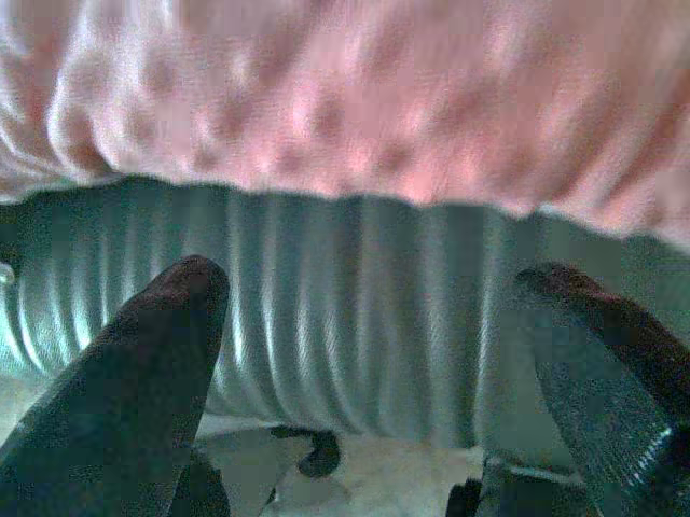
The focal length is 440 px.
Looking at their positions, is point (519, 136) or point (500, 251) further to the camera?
point (500, 251)

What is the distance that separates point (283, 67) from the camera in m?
0.09

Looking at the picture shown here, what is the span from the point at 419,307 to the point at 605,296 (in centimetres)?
7.2

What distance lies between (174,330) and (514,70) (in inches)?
2.99

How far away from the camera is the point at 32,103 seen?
11.6 centimetres

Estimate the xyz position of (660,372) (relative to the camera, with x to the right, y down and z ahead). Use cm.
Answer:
(4.4, 1.6, 6.0)

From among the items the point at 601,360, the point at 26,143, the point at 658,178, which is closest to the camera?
the point at 601,360

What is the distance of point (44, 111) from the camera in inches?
4.63

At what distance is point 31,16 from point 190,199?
8.4 cm

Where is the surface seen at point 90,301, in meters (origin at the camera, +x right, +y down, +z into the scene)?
(-0.121, 0.022, 0.204)

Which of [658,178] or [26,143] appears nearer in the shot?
[658,178]

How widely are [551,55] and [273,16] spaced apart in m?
0.05

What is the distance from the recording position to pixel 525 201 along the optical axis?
0.10 meters

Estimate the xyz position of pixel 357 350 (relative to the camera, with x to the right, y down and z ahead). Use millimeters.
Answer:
(4, 35, 157)

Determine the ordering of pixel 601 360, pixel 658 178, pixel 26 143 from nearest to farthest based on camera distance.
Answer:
pixel 601 360 < pixel 658 178 < pixel 26 143

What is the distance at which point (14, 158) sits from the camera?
0.433 ft

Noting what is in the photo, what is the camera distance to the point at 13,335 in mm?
231

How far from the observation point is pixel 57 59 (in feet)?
0.35

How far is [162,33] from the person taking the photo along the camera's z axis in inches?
3.63

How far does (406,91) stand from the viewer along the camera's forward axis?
8.8 centimetres

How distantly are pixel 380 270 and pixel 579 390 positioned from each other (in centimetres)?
8.0

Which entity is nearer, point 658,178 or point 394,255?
point 658,178

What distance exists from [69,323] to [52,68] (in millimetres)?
144
